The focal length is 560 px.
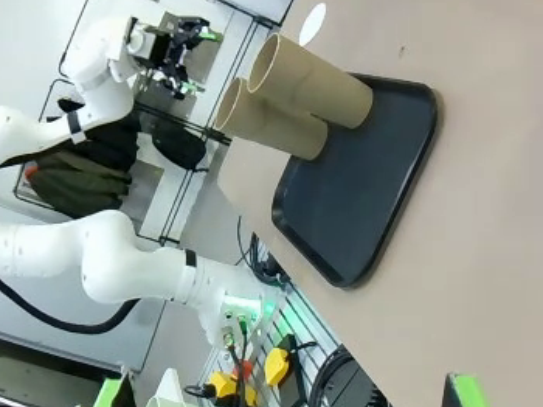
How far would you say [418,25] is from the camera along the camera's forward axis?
0.718m

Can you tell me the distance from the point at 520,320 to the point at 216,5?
430.6cm

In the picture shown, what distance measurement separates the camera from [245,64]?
4.523 meters

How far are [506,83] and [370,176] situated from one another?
0.227 meters

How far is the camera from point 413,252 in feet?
1.884

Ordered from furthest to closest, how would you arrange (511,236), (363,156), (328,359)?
(328,359)
(363,156)
(511,236)

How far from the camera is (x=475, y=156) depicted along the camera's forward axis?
53.5cm

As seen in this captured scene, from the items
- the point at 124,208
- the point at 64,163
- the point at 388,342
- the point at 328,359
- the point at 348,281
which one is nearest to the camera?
the point at 388,342

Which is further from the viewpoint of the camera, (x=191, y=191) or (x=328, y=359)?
(x=191, y=191)

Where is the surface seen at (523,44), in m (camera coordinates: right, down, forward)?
(0.254, -0.164, 0.516)

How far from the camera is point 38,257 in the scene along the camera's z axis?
100.5 cm

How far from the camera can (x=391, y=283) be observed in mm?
590

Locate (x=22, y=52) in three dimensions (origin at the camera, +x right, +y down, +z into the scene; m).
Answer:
(-1.953, -1.208, 4.024)

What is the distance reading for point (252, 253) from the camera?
1.217 m

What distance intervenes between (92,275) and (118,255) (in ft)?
0.215

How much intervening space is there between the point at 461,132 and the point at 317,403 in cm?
52.0

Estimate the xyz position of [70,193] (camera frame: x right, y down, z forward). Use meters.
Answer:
(-1.559, -0.089, 4.177)

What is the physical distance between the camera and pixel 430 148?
1.992ft

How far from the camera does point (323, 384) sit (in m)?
0.879

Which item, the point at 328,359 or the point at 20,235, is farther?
the point at 20,235

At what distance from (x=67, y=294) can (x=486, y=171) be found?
4.345m

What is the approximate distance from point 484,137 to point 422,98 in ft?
0.433

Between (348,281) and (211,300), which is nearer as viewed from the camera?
(348,281)
